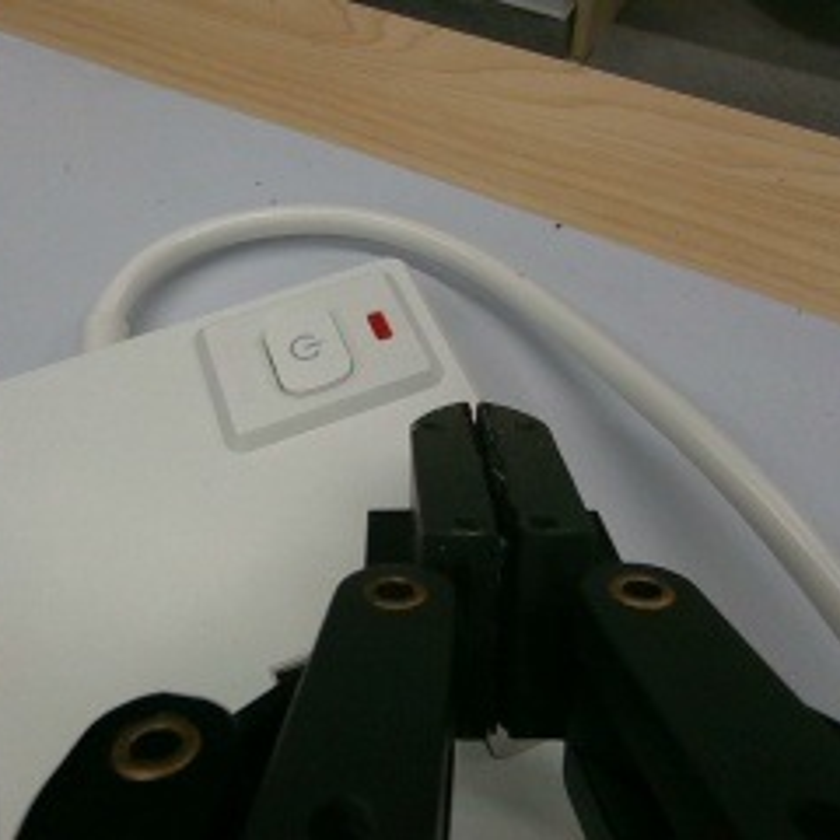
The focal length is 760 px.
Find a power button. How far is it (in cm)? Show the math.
Pixel: (302, 341)
Endpoints: (274, 364), (337, 333)
Apparent span = sqrt((337 - 274)^2 + (364 - 333)^2) = 70 px
Actual span: about 1.2 cm
Distance from the camera = focal length * actual span / apparent span = 760 * 1.2 / 70 = 13.0 cm
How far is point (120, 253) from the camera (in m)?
0.191
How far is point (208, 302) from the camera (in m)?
0.177
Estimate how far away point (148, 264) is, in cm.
17.4
